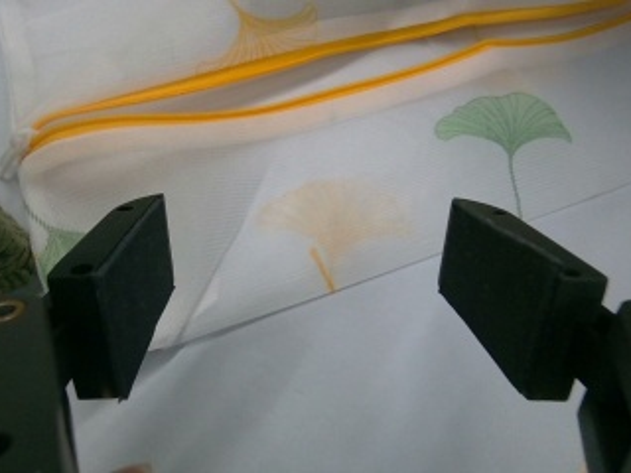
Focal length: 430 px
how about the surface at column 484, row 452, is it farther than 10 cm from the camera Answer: Yes
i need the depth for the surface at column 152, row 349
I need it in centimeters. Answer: About 12.9 cm
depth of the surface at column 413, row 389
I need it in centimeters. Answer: About 13.7 cm
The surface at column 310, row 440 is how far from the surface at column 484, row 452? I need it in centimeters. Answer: About 5.2 cm
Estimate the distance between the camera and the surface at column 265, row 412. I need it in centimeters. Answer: About 12.6 cm
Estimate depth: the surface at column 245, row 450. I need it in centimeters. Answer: About 12.0 cm
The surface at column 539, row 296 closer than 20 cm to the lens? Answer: Yes
